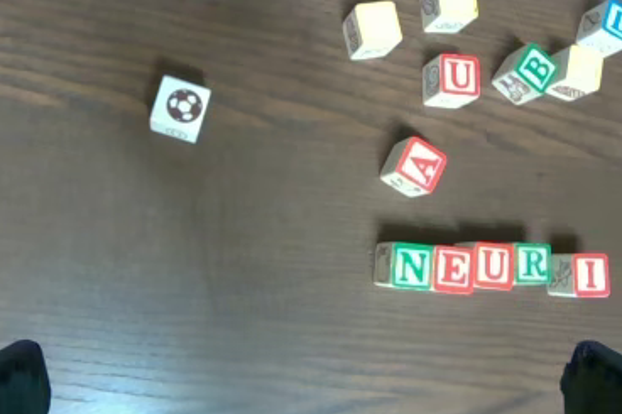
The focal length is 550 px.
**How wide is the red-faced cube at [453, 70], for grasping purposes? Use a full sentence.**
The real width of the red-faced cube at [453, 70] is roughly 3.9 cm.

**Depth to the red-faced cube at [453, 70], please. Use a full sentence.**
The red-faced cube at [453, 70] lies at roughly 38.7 cm from the camera.

